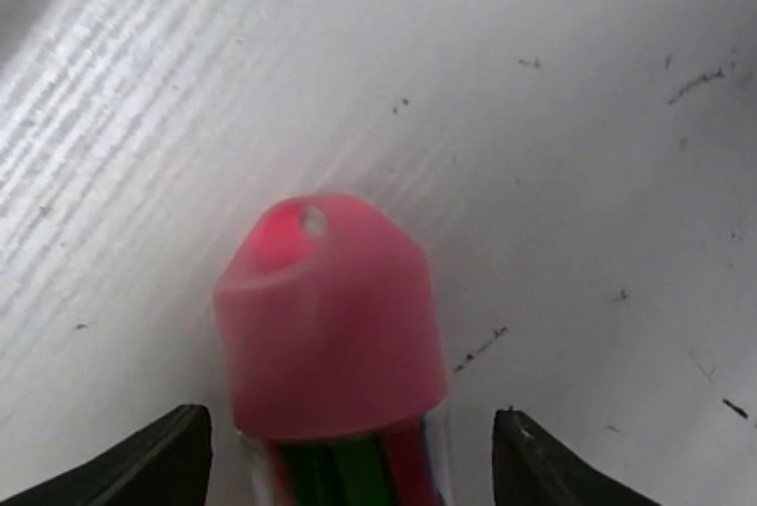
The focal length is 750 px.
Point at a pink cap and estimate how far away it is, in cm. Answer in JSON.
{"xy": [323, 296], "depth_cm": 12.6}
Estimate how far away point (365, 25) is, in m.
0.16
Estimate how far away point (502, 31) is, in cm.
16.3
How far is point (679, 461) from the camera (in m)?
0.20
